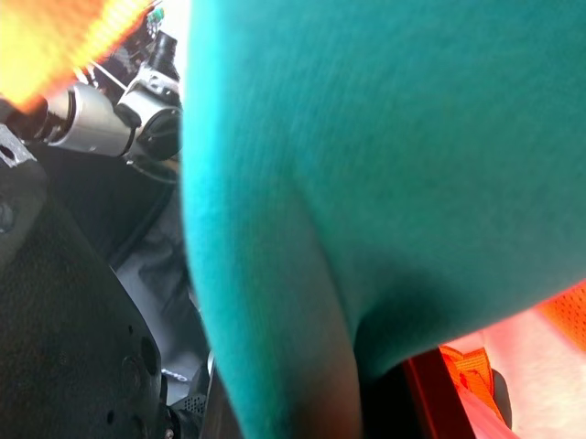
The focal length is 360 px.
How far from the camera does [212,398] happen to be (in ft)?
0.21

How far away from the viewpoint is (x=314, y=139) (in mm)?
61

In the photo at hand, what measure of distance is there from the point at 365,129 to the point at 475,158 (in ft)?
0.07

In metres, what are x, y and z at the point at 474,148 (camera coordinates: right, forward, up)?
(0.033, 0.063, 0.012)

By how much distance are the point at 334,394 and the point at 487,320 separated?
3.2cm

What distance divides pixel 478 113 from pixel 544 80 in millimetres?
12

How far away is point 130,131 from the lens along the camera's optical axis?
0.37 metres

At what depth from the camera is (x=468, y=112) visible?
61mm

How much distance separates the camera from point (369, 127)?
0.201 ft

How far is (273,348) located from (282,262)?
0.57 inches

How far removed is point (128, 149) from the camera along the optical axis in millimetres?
379

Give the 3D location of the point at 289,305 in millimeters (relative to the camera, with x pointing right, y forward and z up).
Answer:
(0, 61, -14)

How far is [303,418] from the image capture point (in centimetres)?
6.3

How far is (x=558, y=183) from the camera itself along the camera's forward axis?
0.07 meters

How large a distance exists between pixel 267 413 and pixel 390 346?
1.00 inches

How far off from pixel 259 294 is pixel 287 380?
1.6 cm

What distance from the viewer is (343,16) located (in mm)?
59

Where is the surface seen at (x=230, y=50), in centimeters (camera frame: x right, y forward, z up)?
(-0.9, 5.7, 2.7)
